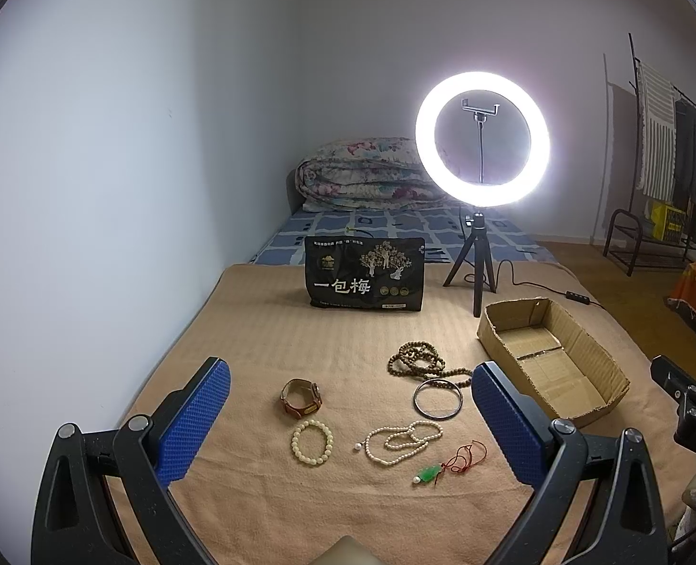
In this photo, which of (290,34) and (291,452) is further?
(290,34)

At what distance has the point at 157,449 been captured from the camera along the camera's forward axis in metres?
0.058

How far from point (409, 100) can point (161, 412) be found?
5.815ft

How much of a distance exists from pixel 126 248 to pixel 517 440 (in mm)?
532

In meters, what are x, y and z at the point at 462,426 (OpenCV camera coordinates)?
(0.151, 0.190, 0.332)

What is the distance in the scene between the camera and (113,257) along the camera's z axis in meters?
0.353

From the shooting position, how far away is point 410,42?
1228 mm

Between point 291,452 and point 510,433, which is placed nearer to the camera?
point 510,433

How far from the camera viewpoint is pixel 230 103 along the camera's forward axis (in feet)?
2.193

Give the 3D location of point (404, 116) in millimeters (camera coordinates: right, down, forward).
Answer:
(322, -955, 1472)

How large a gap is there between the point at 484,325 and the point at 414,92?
149.4 cm

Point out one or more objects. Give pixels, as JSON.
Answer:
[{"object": "bangle", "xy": [438, 398]}]

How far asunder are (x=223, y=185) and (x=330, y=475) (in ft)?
2.323

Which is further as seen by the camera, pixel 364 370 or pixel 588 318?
pixel 588 318

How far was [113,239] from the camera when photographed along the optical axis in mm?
350

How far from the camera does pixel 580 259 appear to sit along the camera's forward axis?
4.901 ft

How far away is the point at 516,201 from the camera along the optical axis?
0.481m

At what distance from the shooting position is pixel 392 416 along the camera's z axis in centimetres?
36.2
